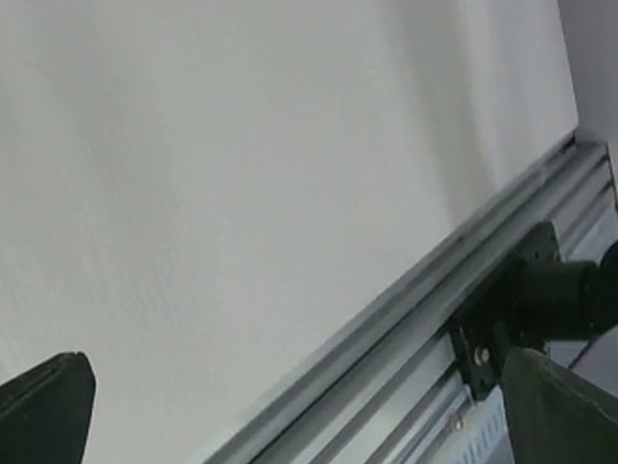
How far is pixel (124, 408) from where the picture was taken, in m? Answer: ~0.295 meters
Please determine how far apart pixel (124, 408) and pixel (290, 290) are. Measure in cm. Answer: ~11.7 centimeters
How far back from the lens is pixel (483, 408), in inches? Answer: ~21.4 inches
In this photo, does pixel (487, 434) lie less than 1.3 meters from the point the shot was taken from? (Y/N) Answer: Y
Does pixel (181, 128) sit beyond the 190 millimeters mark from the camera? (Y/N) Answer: Y
